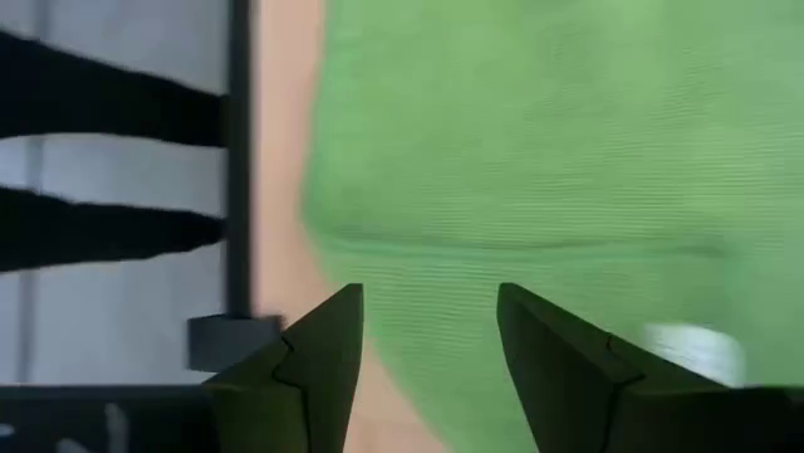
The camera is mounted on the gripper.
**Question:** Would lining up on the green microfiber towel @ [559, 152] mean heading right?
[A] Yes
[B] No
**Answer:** [A]

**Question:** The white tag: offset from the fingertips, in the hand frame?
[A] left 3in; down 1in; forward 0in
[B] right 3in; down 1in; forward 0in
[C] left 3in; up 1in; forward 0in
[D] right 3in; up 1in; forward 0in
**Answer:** [B]

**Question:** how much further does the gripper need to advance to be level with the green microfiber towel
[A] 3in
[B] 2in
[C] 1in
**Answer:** [B]

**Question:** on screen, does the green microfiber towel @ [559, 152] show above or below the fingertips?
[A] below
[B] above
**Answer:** [B]

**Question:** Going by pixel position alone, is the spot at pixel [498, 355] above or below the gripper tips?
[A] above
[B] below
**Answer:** [B]

